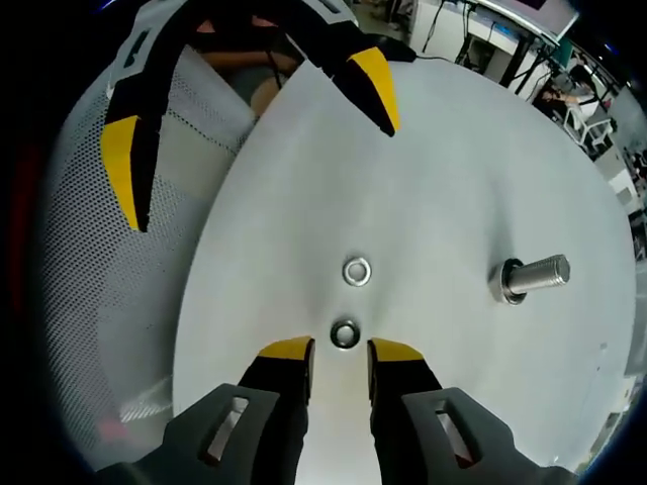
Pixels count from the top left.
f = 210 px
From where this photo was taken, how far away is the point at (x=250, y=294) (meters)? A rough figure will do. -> 0.14 m
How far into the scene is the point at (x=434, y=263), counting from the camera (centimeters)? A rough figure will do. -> 14 cm
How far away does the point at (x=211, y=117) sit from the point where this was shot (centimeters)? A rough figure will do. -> 15 cm
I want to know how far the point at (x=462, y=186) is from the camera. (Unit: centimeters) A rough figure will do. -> 15 cm
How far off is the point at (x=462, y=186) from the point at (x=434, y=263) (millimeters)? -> 77 mm
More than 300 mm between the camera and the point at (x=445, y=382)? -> nope
